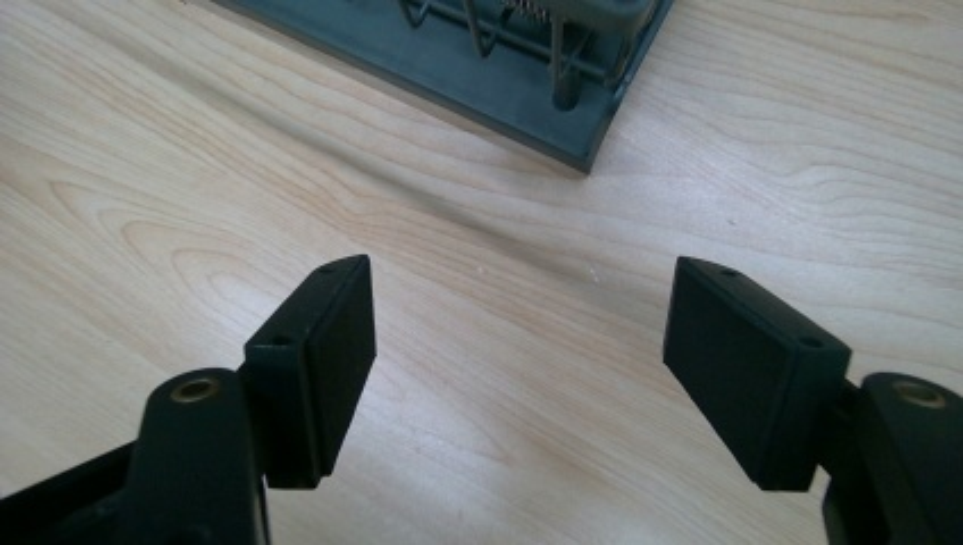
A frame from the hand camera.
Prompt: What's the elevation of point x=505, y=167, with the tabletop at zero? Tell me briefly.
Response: It's 0.0 cm up.

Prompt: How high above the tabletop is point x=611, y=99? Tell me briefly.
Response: It's 2.2 cm up.

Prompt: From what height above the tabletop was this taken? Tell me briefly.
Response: It's 20.0 cm up.

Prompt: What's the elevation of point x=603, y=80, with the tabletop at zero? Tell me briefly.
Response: Its height is 2.5 cm.

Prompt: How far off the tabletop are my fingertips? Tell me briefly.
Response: I'd estimate 8.7 cm.

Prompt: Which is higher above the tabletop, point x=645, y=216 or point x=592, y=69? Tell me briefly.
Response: Point x=592, y=69 is higher.

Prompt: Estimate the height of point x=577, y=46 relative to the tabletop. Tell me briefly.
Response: Its height is 3.6 cm.

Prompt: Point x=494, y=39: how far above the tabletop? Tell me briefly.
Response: It's 2.3 cm up.

